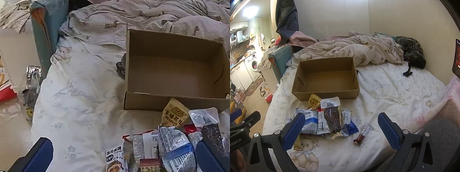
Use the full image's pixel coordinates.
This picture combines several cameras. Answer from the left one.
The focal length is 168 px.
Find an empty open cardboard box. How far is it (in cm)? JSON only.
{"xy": [179, 69], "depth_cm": 48.5}
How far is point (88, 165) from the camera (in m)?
0.291
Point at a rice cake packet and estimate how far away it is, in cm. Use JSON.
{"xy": [115, 171], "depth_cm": 25.8}
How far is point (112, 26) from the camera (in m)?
0.774
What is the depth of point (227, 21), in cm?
68.6
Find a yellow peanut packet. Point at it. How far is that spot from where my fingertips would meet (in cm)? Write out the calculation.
Where the fingertips would meet: pixel (123, 135), depth ≈ 13.1 cm
Yellow peanut packet: pixel (174, 113), depth ≈ 33.4 cm
Ahead = object depth − fingertip depth = 33.4 − 13.1 = 20.3 cm
Right of the fingertips ≈ 10.5 cm
Down from the fingertips ≈ 0.9 cm
Distance = √(ahead² + right² + down²) = √(20.3² + 10.5² + 0.9²) = 22.9 cm
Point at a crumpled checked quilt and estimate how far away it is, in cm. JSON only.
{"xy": [171, 18], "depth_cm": 72.8}
